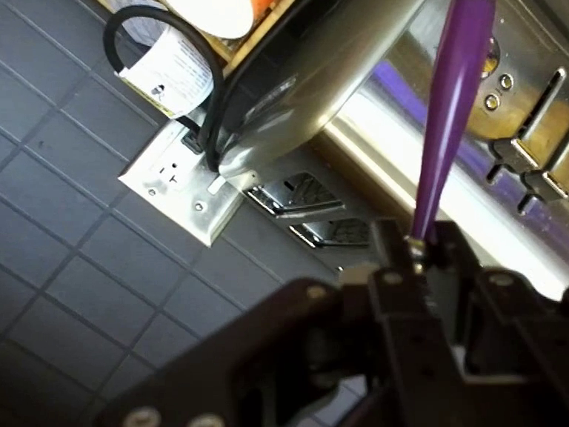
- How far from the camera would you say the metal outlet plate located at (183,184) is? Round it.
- 57 centimetres.
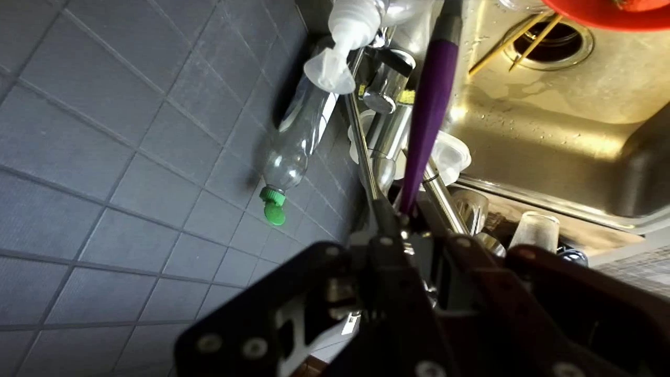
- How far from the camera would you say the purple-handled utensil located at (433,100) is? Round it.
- 14 centimetres.
